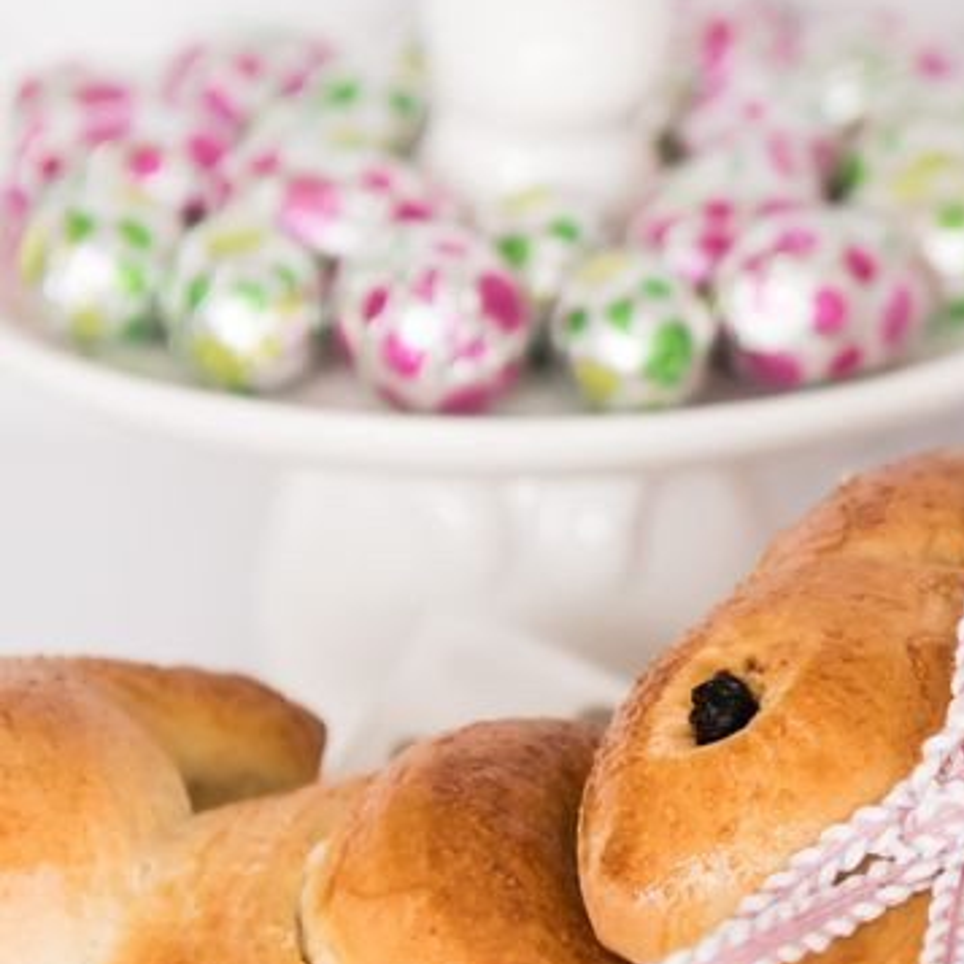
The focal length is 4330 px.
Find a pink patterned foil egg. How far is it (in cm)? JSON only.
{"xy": [822, 298], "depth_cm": 66.1}
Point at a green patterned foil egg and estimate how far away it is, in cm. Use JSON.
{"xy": [943, 141], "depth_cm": 70.8}
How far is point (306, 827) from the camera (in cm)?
51.4
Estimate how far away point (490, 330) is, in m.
0.651
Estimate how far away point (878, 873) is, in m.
0.472
